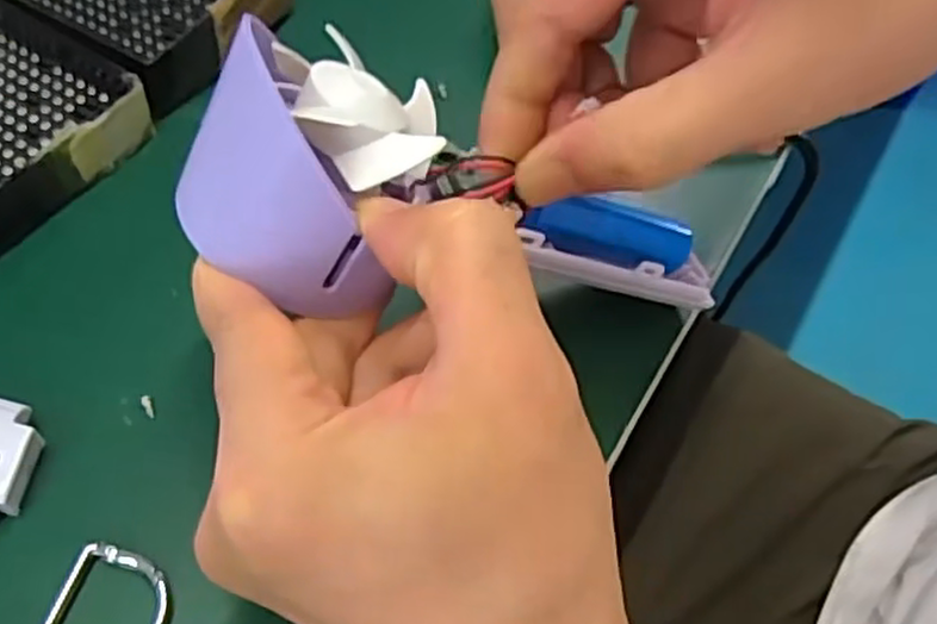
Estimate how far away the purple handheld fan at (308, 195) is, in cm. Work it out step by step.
Edges: (236, 34), (711, 306)
Physical size ≈ 15.7 cm
Size in pixels = √((711 - 236)² + (306 - 34)²) = 547 px
Focal length ≈ 840 px
Distance = focal length × physical size / size in pixels = 840 × 15.7 / 547 = 24.1 cm
